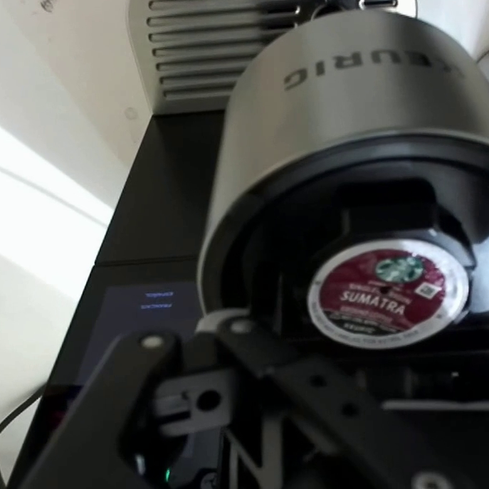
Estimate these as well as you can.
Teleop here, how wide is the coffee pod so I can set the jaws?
around 2.0 inches

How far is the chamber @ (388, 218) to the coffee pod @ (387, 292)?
around 1.2 inches

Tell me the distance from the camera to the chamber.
around 5.8 inches

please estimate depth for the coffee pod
around 6.6 inches

